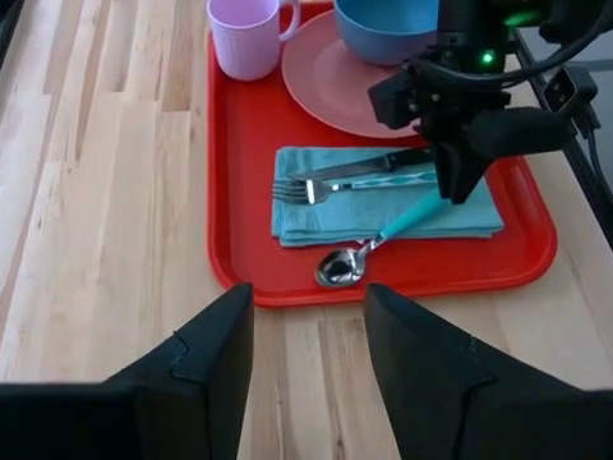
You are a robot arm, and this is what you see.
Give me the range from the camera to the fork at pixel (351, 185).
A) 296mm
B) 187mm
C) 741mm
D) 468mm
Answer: D
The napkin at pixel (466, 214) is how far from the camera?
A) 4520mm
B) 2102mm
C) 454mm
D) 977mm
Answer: C
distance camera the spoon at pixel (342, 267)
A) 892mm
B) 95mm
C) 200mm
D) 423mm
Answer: D
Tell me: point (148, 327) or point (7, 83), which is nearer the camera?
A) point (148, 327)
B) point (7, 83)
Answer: A
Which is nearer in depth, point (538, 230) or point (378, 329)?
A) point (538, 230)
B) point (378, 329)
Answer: B
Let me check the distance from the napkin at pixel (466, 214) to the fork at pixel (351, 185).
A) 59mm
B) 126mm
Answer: B
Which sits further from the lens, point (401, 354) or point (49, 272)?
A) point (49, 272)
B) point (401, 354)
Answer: A
